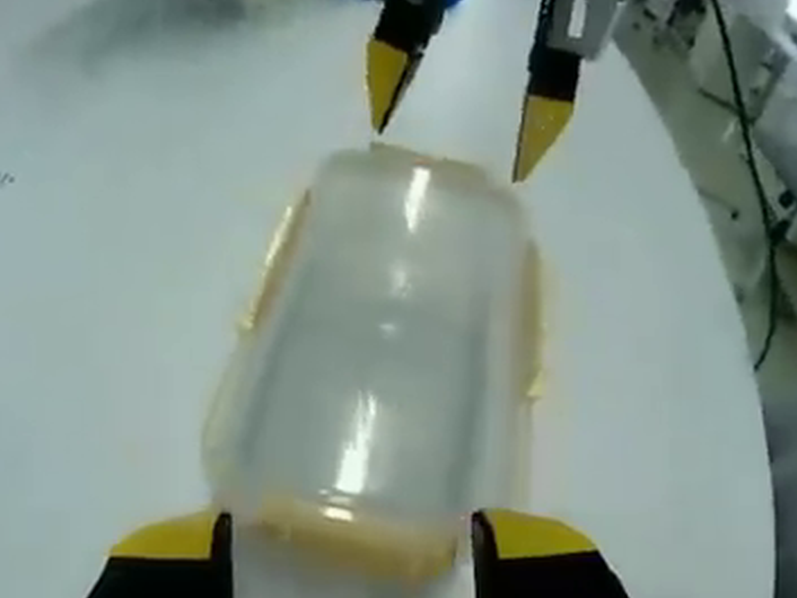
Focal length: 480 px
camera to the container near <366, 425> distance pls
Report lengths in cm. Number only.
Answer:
22.3
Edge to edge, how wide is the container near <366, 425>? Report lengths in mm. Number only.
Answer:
160
